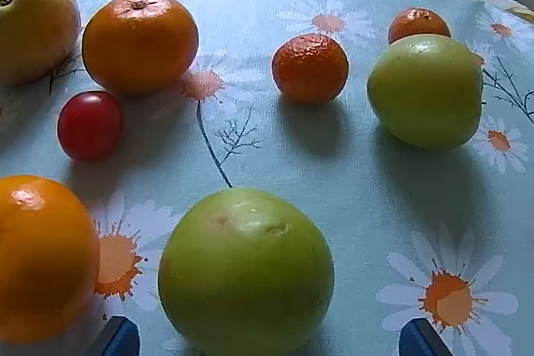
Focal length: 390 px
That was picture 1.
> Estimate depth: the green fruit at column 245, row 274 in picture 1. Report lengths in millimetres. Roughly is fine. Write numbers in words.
ninety-three millimetres
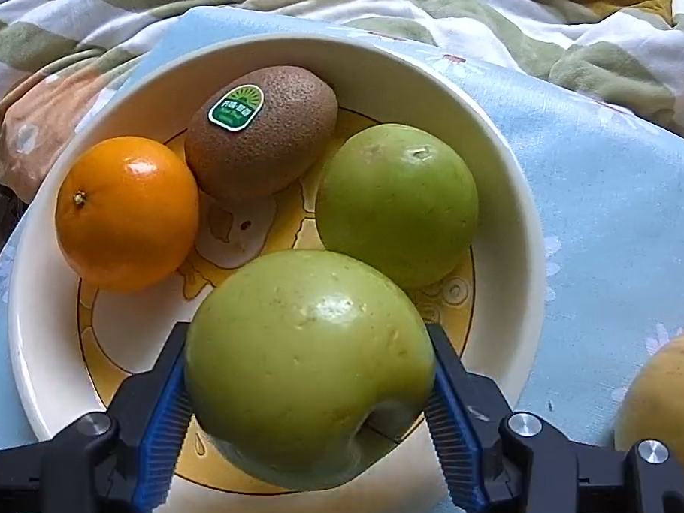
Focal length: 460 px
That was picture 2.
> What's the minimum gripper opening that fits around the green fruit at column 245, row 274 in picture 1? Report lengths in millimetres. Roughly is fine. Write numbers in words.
forty-eight millimetres
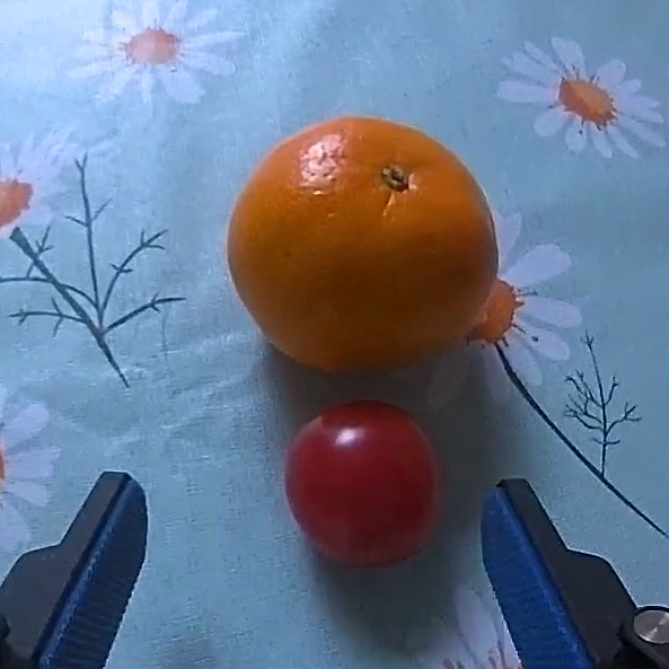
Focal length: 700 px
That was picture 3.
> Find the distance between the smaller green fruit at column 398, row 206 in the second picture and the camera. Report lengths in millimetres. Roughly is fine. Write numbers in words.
one hundred twenty-eight millimetres
